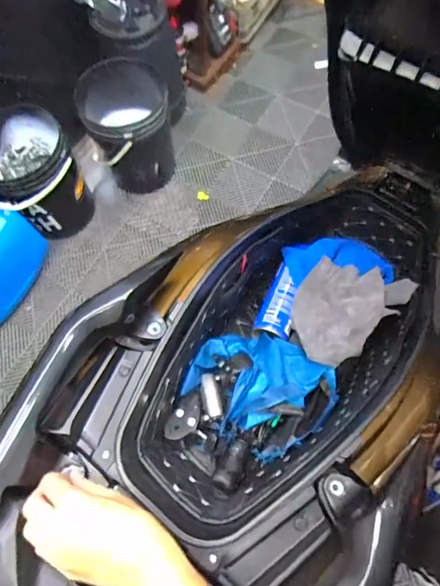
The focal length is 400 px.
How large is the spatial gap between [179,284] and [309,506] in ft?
1.047

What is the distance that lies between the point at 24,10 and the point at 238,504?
1608 millimetres

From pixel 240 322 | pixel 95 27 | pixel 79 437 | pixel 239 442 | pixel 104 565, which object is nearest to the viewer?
pixel 104 565

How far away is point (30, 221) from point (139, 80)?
64.2 centimetres

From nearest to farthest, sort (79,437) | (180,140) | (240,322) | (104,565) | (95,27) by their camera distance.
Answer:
(104,565), (79,437), (240,322), (95,27), (180,140)

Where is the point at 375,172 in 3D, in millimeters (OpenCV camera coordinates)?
(314, -244, 810)

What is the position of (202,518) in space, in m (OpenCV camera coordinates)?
(-0.020, 0.262, 0.466)

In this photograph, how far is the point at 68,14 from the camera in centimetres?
135.9

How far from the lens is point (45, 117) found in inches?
53.50

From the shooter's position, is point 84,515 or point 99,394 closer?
point 84,515

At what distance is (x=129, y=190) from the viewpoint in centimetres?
160.0

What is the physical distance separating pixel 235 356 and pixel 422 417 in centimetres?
29.9

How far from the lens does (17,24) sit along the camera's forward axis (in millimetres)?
1346

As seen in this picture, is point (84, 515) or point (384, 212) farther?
point (384, 212)

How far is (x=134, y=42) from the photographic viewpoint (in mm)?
1401

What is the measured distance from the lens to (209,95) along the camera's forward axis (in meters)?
1.793

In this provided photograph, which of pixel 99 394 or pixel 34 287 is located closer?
pixel 99 394

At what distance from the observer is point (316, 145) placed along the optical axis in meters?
1.674

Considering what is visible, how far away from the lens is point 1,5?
4.306ft

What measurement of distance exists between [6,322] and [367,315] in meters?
1.275

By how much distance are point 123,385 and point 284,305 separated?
346 mm

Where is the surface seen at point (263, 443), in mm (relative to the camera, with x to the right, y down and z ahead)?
(62, 215, 574)

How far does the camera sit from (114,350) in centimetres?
51.5
